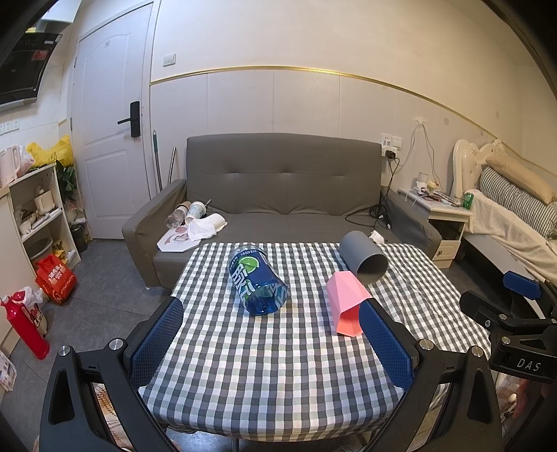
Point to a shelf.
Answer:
[35, 209]

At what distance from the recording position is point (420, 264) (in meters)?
0.431

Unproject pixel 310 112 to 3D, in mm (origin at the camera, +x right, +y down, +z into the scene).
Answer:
(231, -744, 1099)

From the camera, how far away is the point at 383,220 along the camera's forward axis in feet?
3.654

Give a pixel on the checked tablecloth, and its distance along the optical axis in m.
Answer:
(279, 355), 0.252 m

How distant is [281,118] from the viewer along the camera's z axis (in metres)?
1.120

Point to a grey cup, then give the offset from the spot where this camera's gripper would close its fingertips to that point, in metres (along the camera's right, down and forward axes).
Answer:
(364, 258), offset (0.164, 0.001, 0.220)

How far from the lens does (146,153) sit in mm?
1196

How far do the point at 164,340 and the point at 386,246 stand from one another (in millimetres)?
537

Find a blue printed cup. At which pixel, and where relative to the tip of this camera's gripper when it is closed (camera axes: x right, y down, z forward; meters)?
(257, 281), offset (-0.019, 0.025, 0.164)

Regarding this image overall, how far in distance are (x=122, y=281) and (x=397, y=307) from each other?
1.402 m

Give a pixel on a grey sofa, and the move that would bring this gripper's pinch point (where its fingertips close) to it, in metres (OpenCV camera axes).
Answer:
(282, 195), offset (0.064, -0.277, 1.057)

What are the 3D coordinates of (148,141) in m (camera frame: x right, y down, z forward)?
(-0.822, -0.650, 1.157)

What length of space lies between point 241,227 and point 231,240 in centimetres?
12.3

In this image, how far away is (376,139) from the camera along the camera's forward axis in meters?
1.155

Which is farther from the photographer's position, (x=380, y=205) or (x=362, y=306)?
(x=380, y=205)

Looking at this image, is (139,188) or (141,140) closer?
(141,140)

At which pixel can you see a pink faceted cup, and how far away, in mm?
(345, 301), 274 mm

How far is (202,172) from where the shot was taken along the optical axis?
3.801 ft

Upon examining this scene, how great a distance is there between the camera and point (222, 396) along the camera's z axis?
0.194 metres

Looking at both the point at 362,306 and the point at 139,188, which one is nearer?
the point at 362,306

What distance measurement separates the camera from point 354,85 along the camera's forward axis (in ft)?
3.270

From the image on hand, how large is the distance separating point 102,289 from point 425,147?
238.1 centimetres
